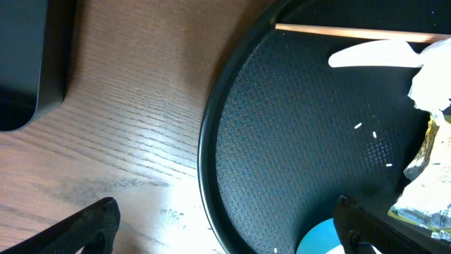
Operator: How far does the arm still need to advance before the fingertips are even with the round black tray @ 287,157?
A: 246 mm
B: 119 mm
Robot: B
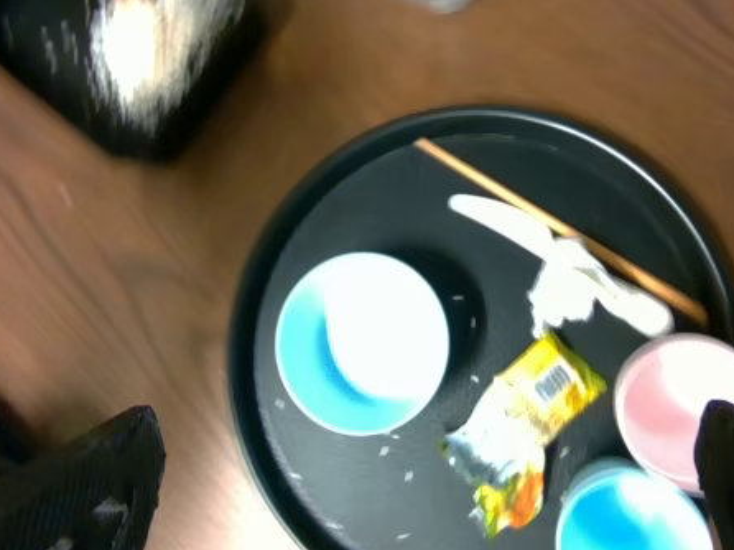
Operator: How far does the arm still need to advance before the fingertips are even with the light-blue cup @ 629,512?
A: 128 mm
B: 272 mm
Robot: A
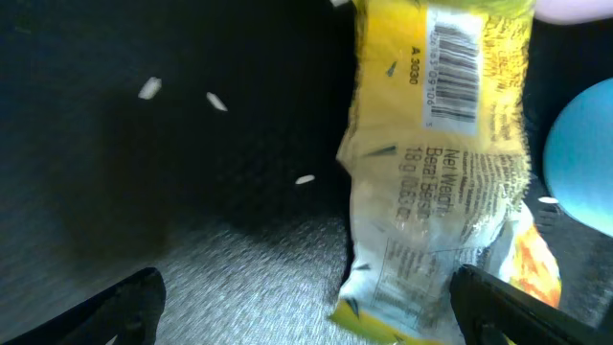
Operator: How far does the arm still need to advance before the fingertips are even with the light-blue cup @ 578,161? No need to be exact.
Robot: 26 mm
